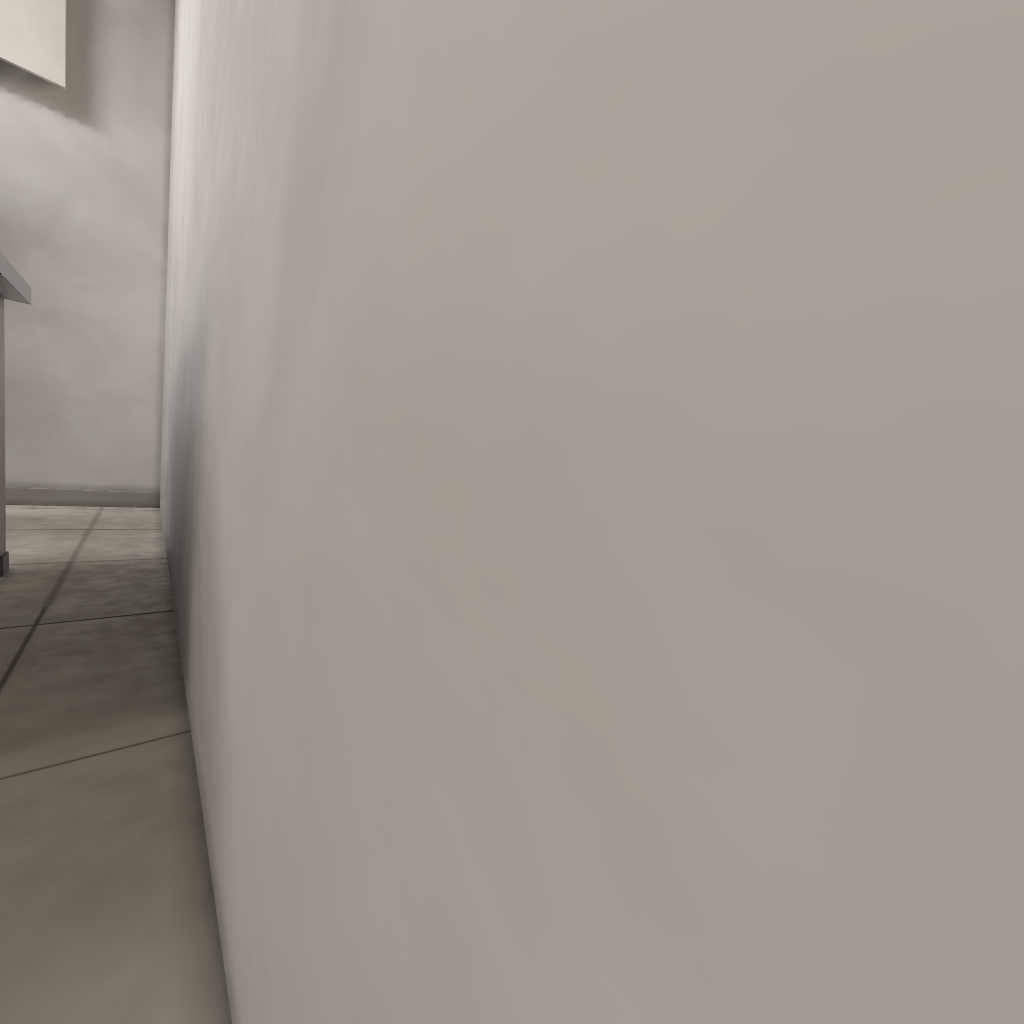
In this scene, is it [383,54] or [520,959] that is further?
[383,54]

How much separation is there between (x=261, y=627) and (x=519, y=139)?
31.6 centimetres

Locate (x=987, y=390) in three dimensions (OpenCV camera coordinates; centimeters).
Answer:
(4.7, -1.2, 4.2)

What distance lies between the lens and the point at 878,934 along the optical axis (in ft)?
0.156

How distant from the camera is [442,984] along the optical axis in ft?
0.375

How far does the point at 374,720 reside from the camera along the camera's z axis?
0.151 meters

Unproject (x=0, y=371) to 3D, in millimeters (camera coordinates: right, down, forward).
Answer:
(-1433, -394, 1188)

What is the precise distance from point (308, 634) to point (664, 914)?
193 mm

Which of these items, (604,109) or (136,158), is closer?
(604,109)

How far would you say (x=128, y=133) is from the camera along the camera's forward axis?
7.492ft

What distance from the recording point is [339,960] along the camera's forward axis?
0.564ft

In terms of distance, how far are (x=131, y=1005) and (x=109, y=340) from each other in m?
3.089

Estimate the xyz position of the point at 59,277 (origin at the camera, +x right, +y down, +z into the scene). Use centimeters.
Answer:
(-235.2, -121.9, 220.4)

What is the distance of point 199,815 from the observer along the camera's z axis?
0.541m

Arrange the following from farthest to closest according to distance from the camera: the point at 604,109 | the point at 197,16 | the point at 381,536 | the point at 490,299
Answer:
1. the point at 197,16
2. the point at 381,536
3. the point at 490,299
4. the point at 604,109

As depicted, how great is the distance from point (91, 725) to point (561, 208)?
3.245 feet

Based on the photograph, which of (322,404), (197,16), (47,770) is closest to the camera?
(322,404)

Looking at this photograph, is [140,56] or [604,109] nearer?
[604,109]

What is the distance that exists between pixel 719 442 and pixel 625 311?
0.098 feet

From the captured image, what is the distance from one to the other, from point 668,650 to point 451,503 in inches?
2.69

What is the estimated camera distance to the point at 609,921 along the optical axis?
0.075 m

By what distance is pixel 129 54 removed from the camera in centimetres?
224.3

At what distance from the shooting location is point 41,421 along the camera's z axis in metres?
2.240
